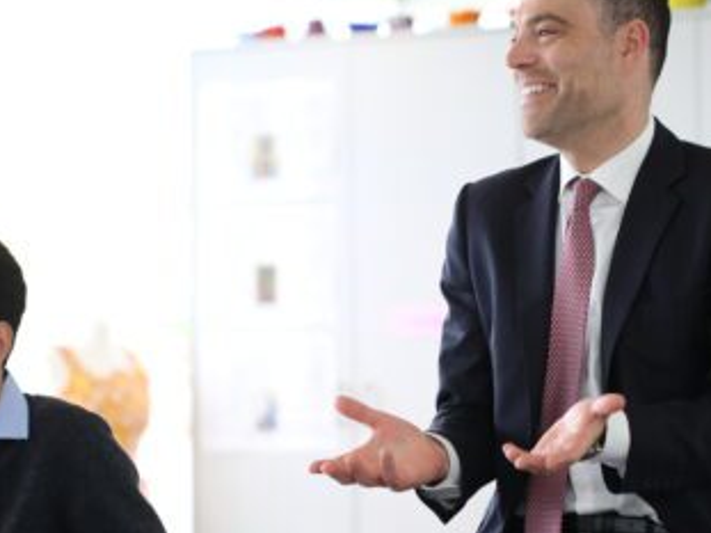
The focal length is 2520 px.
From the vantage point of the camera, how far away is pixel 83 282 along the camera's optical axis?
8797 mm

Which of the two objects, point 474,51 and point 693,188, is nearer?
point 693,188

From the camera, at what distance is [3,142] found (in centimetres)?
849

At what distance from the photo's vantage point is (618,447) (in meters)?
2.97

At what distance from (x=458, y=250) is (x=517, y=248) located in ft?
0.41

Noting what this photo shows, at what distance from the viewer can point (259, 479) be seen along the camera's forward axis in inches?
339

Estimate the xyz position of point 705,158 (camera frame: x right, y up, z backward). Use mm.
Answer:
(453, 139, -3259)

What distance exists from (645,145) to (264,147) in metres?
5.45

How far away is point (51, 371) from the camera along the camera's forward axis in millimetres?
7873

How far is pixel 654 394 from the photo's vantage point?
10.4ft

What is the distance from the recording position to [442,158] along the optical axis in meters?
8.31

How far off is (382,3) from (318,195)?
62.6 inches

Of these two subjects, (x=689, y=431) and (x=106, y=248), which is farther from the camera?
(x=106, y=248)

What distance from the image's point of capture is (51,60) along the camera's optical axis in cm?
871

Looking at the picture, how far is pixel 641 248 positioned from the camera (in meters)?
3.20

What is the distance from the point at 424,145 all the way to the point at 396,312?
560 mm

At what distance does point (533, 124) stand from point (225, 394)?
546cm

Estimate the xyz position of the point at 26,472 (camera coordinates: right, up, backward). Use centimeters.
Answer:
(-50, -32, -387)

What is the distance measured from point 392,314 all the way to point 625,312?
518 centimetres

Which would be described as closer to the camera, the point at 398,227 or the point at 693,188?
the point at 693,188

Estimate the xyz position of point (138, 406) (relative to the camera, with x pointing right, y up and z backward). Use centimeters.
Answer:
(-69, -44, -797)
